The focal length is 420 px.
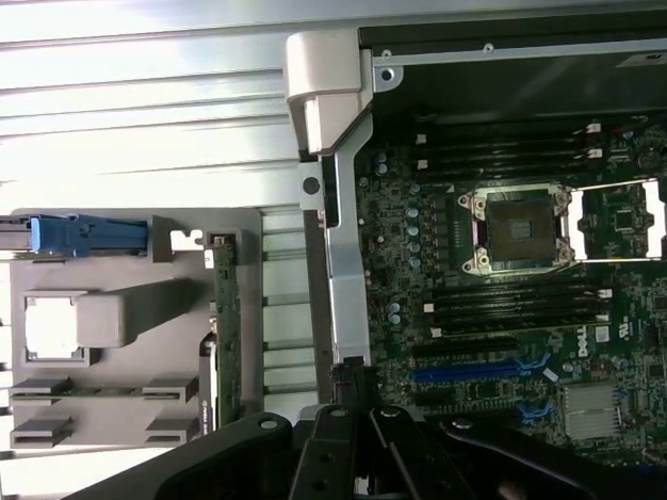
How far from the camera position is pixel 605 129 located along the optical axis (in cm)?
34.4

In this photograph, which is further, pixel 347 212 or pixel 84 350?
pixel 84 350

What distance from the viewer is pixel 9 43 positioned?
0.366 metres

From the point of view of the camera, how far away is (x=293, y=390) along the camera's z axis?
0.371 m

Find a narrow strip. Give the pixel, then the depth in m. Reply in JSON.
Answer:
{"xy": [224, 328], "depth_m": 0.297}

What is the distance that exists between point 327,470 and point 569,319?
33.6 cm

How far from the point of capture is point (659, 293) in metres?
0.358

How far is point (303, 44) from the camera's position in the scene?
20.2 cm

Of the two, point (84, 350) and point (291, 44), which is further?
point (84, 350)

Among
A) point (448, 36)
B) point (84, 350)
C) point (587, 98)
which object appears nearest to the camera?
point (448, 36)

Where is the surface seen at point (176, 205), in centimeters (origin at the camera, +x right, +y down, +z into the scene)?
(-13.8, -3.9, 36.8)

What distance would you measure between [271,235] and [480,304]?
7.42 inches

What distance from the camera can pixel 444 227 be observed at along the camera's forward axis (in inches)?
13.66

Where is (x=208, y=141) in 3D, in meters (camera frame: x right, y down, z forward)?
(-0.110, -0.095, 0.368)

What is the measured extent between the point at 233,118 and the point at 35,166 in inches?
7.12

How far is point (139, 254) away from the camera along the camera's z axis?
1.070 ft

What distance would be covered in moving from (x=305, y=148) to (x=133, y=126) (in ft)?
0.552

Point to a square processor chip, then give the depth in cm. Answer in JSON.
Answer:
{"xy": [50, 322], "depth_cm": 34.5}

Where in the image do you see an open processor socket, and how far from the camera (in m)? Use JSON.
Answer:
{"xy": [519, 225], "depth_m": 0.352}

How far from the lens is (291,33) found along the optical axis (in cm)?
36.6

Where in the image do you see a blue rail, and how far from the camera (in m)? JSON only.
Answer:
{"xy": [78, 235], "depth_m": 0.231}
